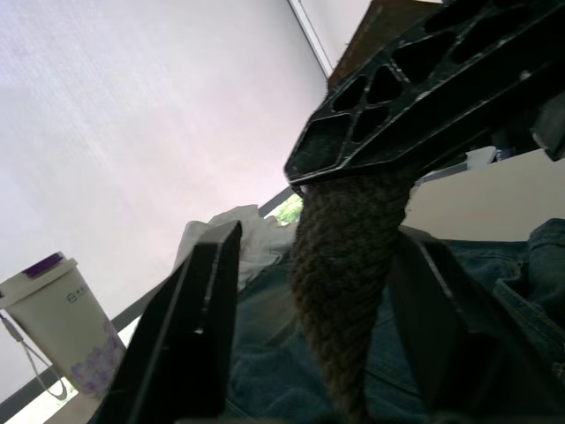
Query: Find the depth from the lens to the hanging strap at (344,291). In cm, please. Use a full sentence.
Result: In camera coordinates, the hanging strap at (344,291) has a depth of 8.5 cm.
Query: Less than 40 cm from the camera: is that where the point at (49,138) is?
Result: Nope.
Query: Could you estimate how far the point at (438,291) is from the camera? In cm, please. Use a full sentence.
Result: Seen from the camera, the point at (438,291) lies at a depth of 6.7 cm.
